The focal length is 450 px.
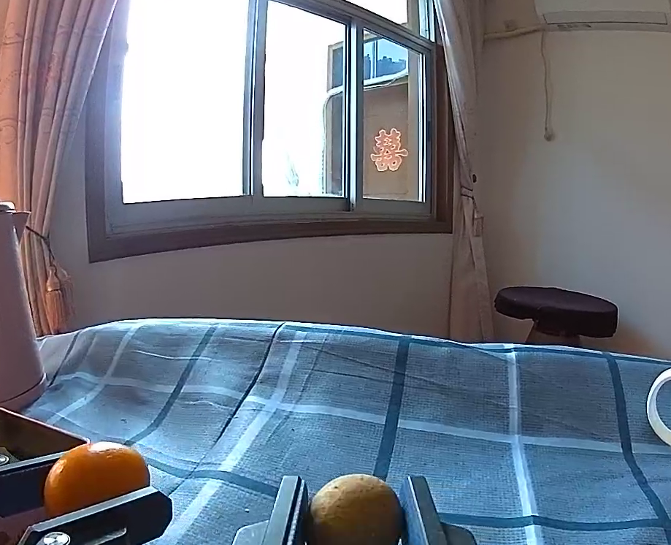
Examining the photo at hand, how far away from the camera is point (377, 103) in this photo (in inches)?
83.52

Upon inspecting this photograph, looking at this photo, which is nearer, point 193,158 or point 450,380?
point 450,380

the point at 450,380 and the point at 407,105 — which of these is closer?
the point at 450,380

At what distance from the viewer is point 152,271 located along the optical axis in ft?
4.174

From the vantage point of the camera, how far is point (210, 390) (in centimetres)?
39.9

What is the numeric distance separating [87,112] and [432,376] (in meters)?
1.181

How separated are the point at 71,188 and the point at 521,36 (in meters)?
2.461

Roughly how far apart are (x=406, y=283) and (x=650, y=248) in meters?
1.313

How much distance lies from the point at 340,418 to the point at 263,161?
4.510 feet

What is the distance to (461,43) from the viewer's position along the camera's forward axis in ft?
6.877

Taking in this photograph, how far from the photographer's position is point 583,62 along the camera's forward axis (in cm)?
204.0

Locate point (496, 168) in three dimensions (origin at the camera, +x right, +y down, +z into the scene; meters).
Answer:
(0.927, -0.646, 2.483)

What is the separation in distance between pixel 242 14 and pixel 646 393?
1.723m

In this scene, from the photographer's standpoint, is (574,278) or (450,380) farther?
(574,278)

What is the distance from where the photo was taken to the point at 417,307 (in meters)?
2.269

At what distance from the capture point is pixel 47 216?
94.3 centimetres

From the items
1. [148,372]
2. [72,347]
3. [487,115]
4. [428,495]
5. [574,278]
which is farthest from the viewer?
[487,115]

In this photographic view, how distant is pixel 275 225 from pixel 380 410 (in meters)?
1.290

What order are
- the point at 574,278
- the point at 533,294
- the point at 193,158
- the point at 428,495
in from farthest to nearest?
1. the point at 574,278
2. the point at 533,294
3. the point at 193,158
4. the point at 428,495

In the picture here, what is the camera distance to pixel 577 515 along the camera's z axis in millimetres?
227

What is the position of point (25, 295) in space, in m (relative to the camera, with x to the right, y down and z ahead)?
(-0.363, 0.006, 0.438)

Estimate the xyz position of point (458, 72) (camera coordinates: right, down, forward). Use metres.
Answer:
(0.622, -1.083, 2.146)

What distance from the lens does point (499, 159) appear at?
97.12 inches
